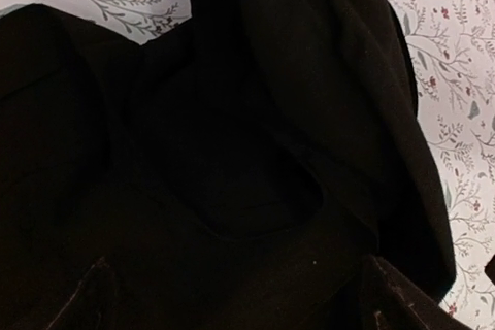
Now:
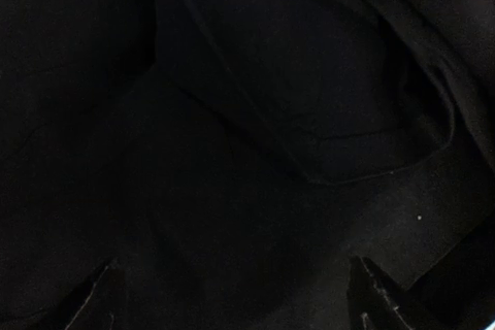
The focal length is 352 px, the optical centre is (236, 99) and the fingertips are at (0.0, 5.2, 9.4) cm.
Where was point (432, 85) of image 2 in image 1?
[308, 172]
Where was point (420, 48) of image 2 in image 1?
[295, 150]
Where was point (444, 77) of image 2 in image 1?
[315, 168]
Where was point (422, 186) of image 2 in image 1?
[315, 239]
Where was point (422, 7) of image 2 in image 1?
[295, 123]
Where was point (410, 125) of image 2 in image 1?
[298, 197]
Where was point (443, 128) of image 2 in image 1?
[320, 202]
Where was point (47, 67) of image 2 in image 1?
[40, 168]
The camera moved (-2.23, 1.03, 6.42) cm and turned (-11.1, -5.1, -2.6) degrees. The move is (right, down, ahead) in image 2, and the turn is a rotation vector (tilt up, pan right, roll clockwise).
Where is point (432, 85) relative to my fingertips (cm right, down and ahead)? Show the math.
In image 1: (308, 172)
Lens distortion: too large to triangulate
Depth ≈ 12.5 cm
Right of the camera ≈ 7.8 cm
Down from the camera ≈ -0.6 cm
Offset = (right, down, depth) − fingertips = (7.8, -0.6, 12.5) − (0.0, 5.2, 9.4) = (7.8, -5.8, 3.1) cm
Between the fingers? no
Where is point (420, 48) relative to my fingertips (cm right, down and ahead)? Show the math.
In image 1: (295, 150)
Lens distortion: too large to triangulate
Depth ≈ 11.8 cm
Right of the camera ≈ 6.8 cm
Down from the camera ≈ -1.9 cm
Offset = (right, down, depth) − fingertips = (6.8, -1.9, 11.8) − (0.0, 5.2, 9.4) = (6.8, -7.1, 2.4) cm
Between the fingers? no
